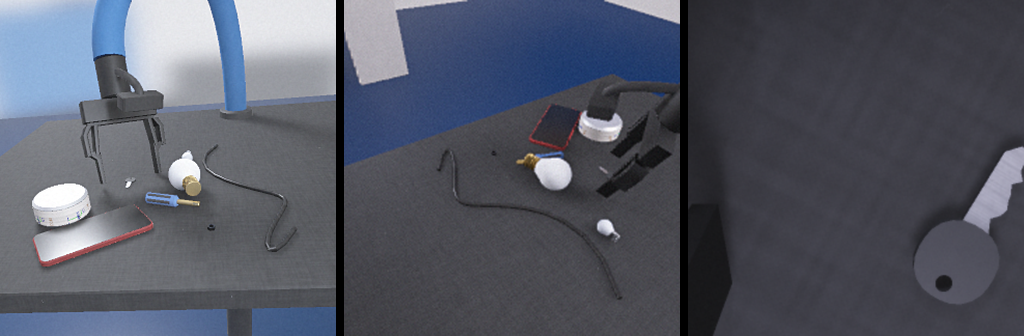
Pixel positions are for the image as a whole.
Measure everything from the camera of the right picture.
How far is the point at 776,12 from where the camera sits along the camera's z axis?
0.136m

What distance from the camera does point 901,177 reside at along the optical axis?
142 mm

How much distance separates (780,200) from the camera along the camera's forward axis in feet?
0.470

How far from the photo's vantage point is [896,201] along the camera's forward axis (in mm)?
143

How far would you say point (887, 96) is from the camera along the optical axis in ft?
0.456

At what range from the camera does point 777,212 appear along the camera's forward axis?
0.144 m

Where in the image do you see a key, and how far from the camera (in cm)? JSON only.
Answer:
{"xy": [968, 238], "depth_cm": 14.1}

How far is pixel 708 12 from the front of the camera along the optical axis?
5.38 inches
